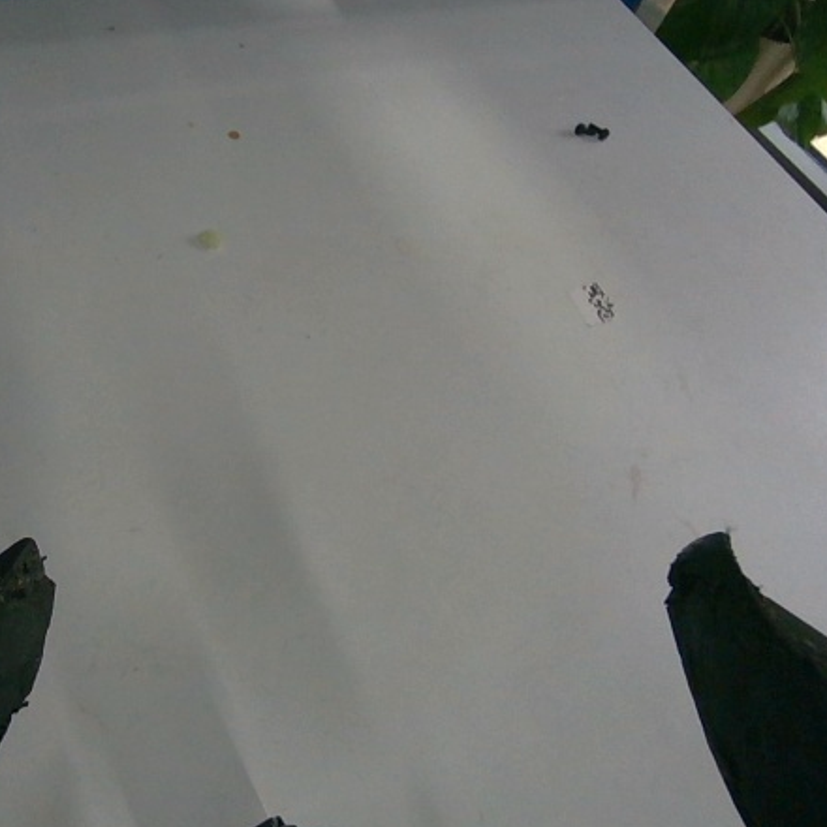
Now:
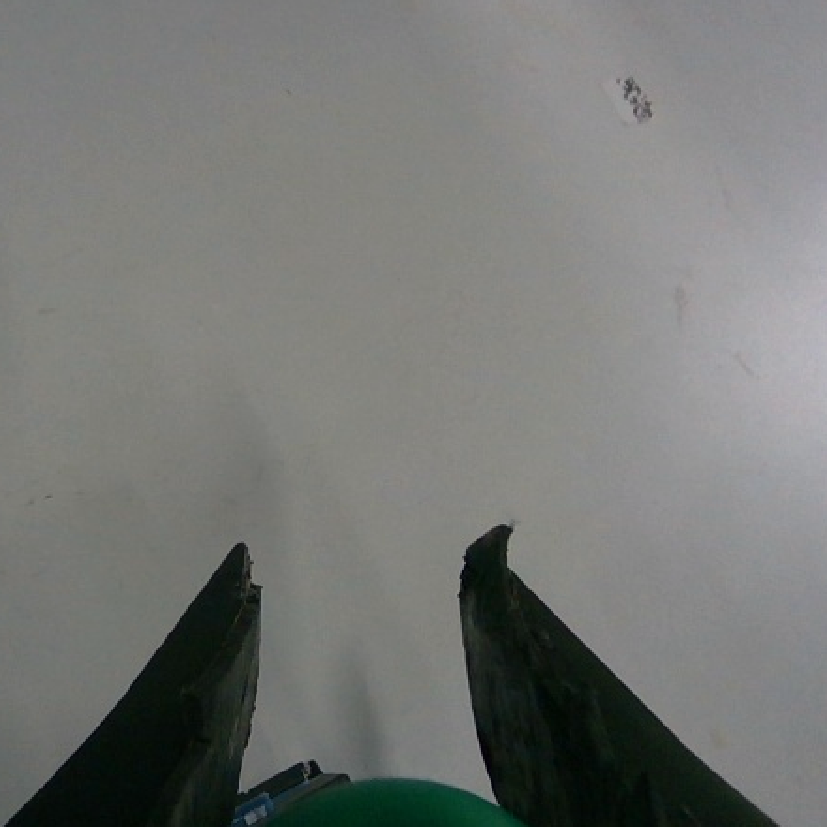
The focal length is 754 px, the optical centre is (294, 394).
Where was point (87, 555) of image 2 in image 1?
[164, 712]
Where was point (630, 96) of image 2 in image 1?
[594, 300]
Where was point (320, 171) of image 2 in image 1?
[333, 400]
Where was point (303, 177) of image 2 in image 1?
[320, 406]
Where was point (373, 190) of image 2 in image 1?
[374, 411]
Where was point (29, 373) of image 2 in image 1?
[123, 577]
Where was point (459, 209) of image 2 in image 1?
[444, 418]
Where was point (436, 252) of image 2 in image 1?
[425, 457]
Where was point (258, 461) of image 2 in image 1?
[286, 636]
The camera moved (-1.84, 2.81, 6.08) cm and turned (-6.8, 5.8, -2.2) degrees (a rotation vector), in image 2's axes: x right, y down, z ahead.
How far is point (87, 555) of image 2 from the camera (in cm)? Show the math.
Same point in image 1: (164, 712)
Lens distortion: small
Corrected for the turn = (164, 712) rotated by (6.8, -5.8, 2.2) degrees = (80, 611)
Parallax in y = 611 - 555 = 56 px
Pixels from centre = 611 - 394 = 217 px
Depth = (focal length × move down - pixels from centre × move ahead) / parallax = (754 × 2.81 - 217 × 6.08) / 56 = (2118.74 - 1319.36) / 56 = 799.38 / 56 = 14.3 cm
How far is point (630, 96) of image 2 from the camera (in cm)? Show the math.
Same point in image 1: (594, 300)
Lens distortion: small
Corrected for the turn = (594, 300) rotated by (6.8, -5.8, 2.2) degrees = (519, 222)
Parallax in y = 222 - 96 = 126 px
Pixels from centre = 222 - 394 = -172 px
Depth = (focal length × move down - pixels from centre × move ahead) / parallax = (754 × 2.81 - (-172) × 6.08) / 126 = (2118.74 - (-1045.76)) / 126 = 3164.5 / 126 = 25.1 cm
